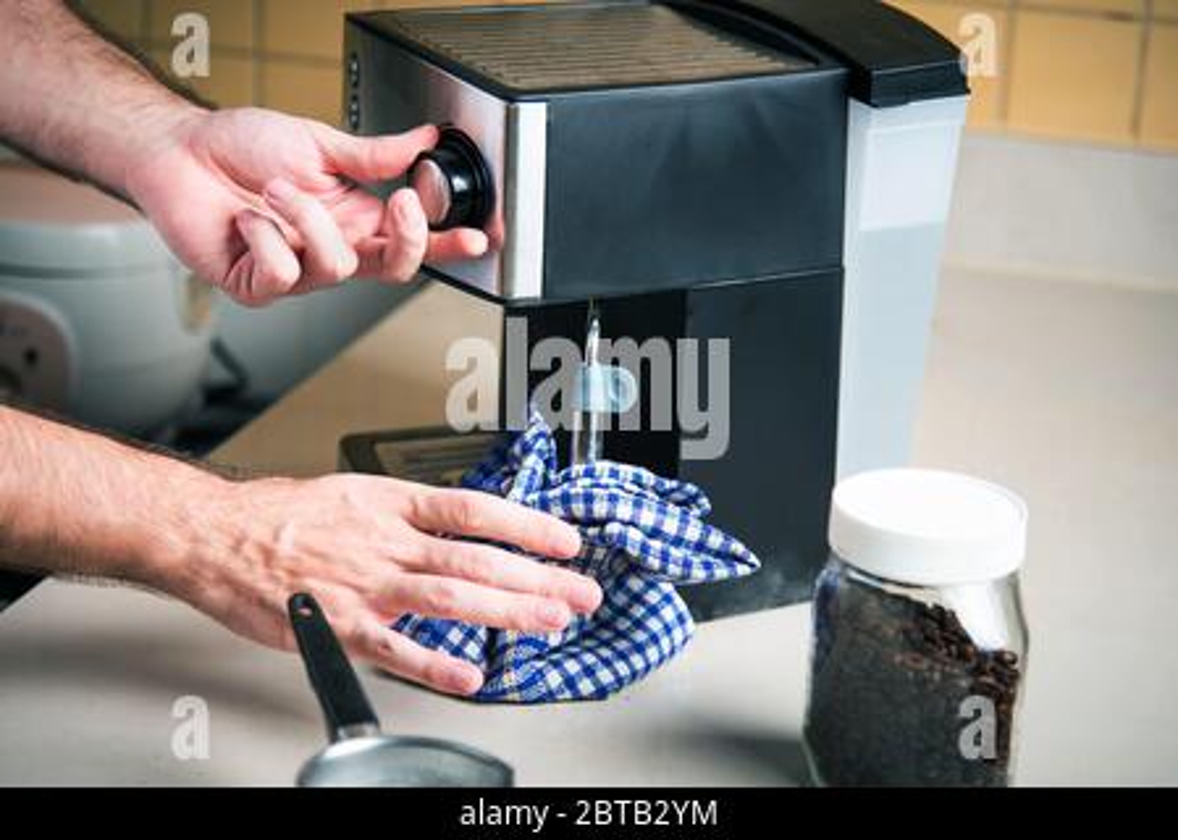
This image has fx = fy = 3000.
Could you tell me whether the glass jar seen at (919, 633) would fit into a gap 7 cm wide? Yes or no? no
What's the span of the white jar lid along its longest direction, in centimeters? 9
I need the width of the milk frother wand. (in centimeters) 1
What would a ruler say the glass jar seen at (919, 633) is, lengthwise, in centimeters? 15
Which is the far one, the glass jar seen at (919, 633) or the drip tray? drip tray
camera to the milk frother wand distance pls
(in centimeters) 163
